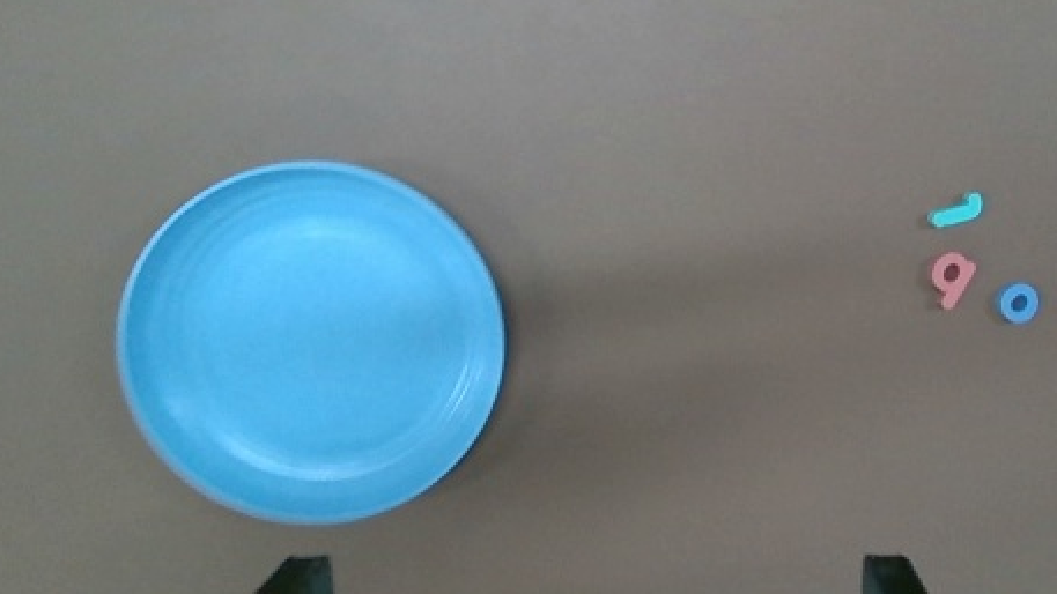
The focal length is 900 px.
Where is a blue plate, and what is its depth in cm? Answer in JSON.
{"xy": [313, 331], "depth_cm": 49.0}
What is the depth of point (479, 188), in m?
0.502
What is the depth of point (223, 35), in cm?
47.2
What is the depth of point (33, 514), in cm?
48.6
